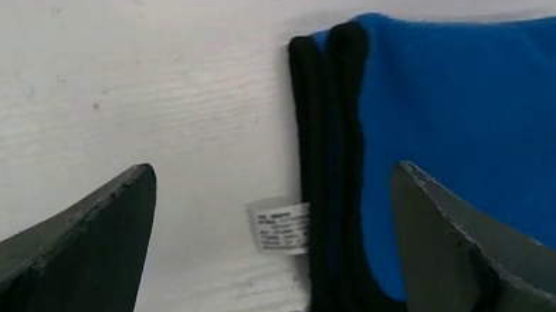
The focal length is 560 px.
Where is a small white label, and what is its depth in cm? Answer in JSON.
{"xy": [277, 220], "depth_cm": 24.5}
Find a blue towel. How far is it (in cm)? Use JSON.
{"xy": [475, 102], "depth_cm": 25.0}
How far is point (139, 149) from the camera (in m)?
0.235
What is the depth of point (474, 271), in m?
0.081
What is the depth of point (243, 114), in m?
0.249
